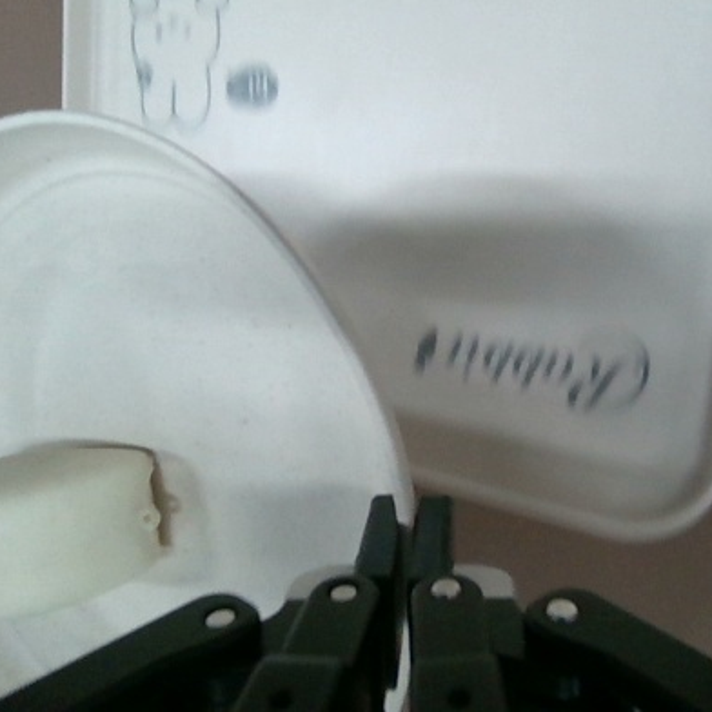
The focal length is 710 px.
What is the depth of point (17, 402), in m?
0.218
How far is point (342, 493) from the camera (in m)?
0.174
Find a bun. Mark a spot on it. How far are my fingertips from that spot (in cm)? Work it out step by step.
Where the fingertips would meet: at (412, 534), depth ≈ 16.4 cm
Bun: at (48, 525), depth ≈ 18.4 cm
Forward = object depth - fingertip depth = 18.4 - 16.4 = 2.0 cm
Right of the fingertips ≈ -9.8 cm
Down from the fingertips ≈ 0.6 cm
Distance = sqrt(forward^2 + right^2 + down^2) = sqrt(2.0^2 + (-9.8)^2 + 0.6^2) = 10.0 cm
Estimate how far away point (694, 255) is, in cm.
21.3
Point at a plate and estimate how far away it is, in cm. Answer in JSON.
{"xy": [108, 295], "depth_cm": 19.8}
